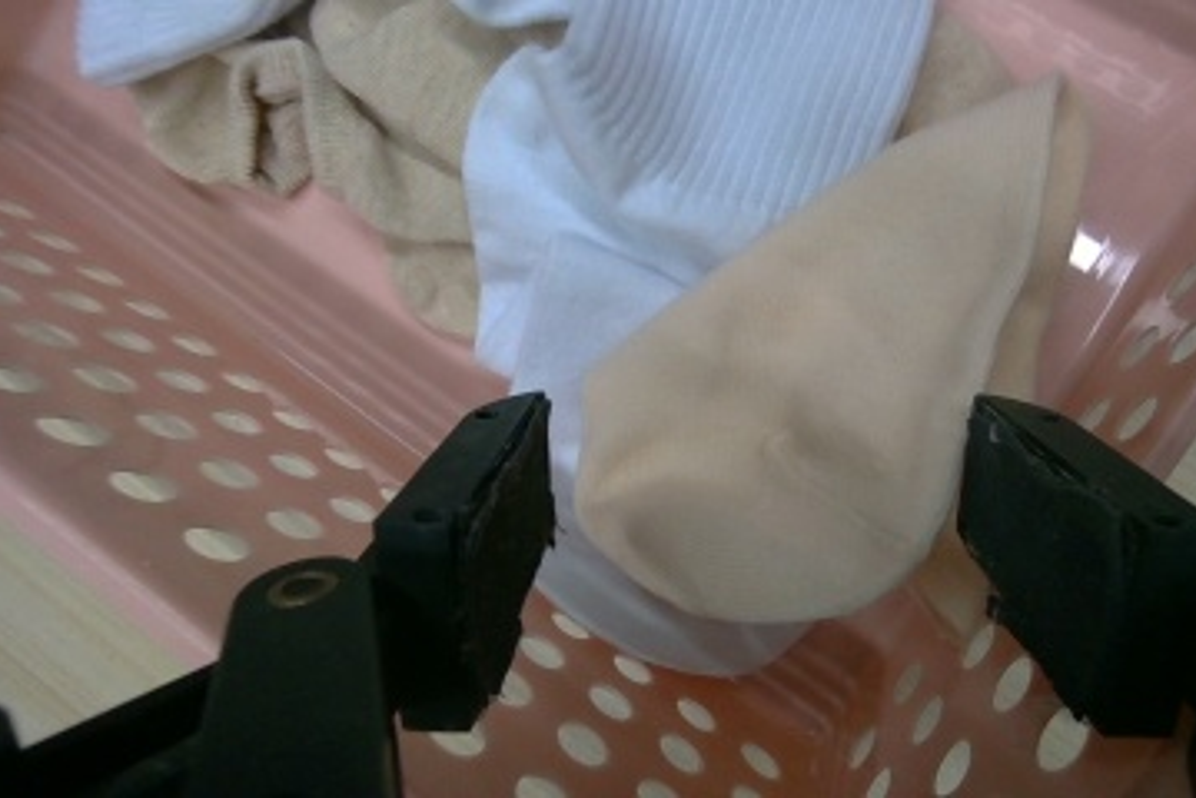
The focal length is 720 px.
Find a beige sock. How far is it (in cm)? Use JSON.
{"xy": [779, 403], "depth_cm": 12.3}
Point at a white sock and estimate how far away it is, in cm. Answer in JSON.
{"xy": [662, 131], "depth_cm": 13.8}
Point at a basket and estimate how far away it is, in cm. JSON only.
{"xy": [227, 390], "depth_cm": 14.8}
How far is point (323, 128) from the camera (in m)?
0.157
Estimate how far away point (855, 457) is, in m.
0.115
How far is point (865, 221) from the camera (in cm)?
12.8
